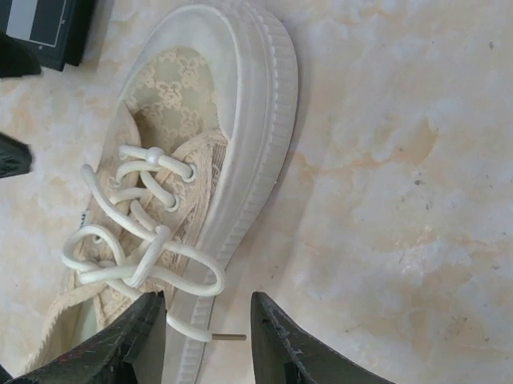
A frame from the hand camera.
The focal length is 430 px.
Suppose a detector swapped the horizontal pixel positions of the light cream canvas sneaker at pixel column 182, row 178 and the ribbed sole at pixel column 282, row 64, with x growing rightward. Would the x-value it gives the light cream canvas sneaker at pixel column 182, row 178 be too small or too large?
too large
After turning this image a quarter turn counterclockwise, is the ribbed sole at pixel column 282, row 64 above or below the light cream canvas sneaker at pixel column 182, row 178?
above
